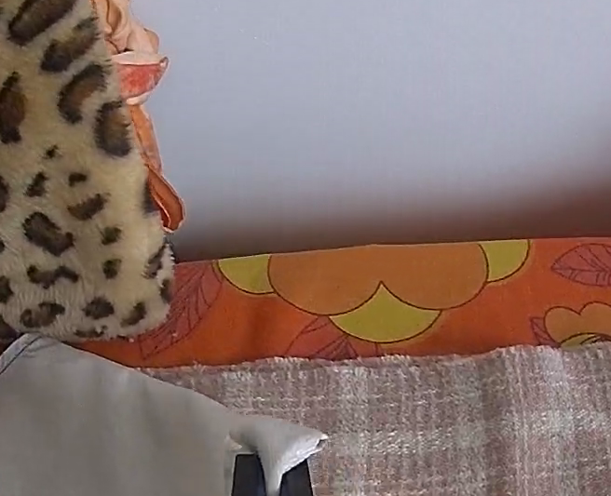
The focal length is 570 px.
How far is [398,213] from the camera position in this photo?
1.220 ft

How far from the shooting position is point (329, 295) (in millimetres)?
279

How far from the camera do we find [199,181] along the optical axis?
1.157 ft

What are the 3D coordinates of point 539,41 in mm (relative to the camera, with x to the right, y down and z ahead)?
(129, -116, 283)

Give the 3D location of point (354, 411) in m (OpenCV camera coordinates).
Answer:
(0.021, 0.067, 0.228)

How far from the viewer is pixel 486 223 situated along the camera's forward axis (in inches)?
14.77

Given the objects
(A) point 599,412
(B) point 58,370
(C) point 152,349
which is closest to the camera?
(A) point 599,412

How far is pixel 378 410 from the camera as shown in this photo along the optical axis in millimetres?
227

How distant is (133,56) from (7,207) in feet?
0.304

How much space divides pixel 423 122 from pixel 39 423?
0.261m

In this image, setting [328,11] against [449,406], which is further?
[328,11]

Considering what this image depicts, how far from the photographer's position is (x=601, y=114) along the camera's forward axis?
31.1 cm

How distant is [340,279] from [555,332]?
0.109 m

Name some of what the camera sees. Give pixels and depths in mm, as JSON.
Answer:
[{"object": "orange flowered pillow", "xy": [441, 289], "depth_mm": 276}]

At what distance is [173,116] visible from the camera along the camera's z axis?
12.54 inches

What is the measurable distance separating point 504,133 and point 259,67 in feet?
0.485

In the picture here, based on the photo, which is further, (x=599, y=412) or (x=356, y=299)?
(x=356, y=299)

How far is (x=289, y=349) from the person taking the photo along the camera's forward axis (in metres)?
0.259
